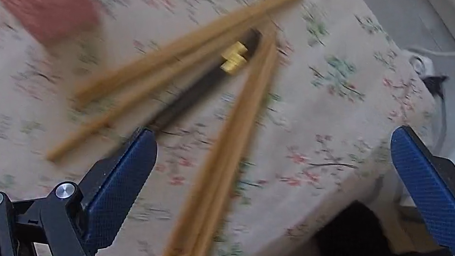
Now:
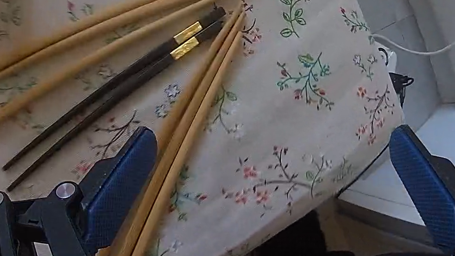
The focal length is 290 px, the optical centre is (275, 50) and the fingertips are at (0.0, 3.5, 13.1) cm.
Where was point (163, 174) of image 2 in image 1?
[225, 165]
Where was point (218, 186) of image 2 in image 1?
[273, 172]
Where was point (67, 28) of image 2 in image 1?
[137, 60]
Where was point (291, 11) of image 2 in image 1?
[314, 25]
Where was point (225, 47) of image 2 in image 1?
[265, 60]
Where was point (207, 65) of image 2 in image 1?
[253, 76]
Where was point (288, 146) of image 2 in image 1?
[330, 133]
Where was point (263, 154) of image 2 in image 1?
[309, 142]
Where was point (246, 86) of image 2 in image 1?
[286, 88]
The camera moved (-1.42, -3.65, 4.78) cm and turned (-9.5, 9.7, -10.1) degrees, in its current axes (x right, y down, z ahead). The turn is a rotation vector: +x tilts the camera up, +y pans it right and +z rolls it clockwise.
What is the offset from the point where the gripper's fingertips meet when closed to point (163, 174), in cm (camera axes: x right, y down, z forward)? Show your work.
Same point in image 1: (225, 165)
Lens distortion: too large to triangulate
Depth ≈ 16.1 cm
Right of the camera ≈ -7.1 cm
Down from the camera ≈ 7.8 cm
From the fingertips = (right, down, depth) - fingertips = (-7.1, 7.8, 16.1) - (0.0, 3.5, 13.1) = (-7.1, 4.3, 3.0) cm
Between the fingers? no
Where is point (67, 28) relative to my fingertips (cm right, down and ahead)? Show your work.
Same point in image 1: (137, 60)
Lens distortion: large, but it mostly cancels out here
Corrected for the turn = (137, 60) rotated by (9.5, -9.7, 10.1) degrees = (73, -22)
Disparity in y = -22 - 28 = -50 px
Pixels from centre = -22 - 50 = -72 px
Depth = (focal length × move down - pixels from centre × move ahead) / disparity = (290 × (-3.65) - (-72) × 4.78) / (-50) = (-1058.5 - (-344.16)) / (-50) = -714.34 / (-50) = 14.3 cm
Right of the camera ≈ -12.6 cm
Down from the camera ≈ -1.3 cm
From the fingertips = (right, down, depth) - fingertips = (-12.6, -1.3, 14.3) - (0.0, 3.5, 13.1) = (-12.6, -4.8, 1.2) cm
Between the fingers? no
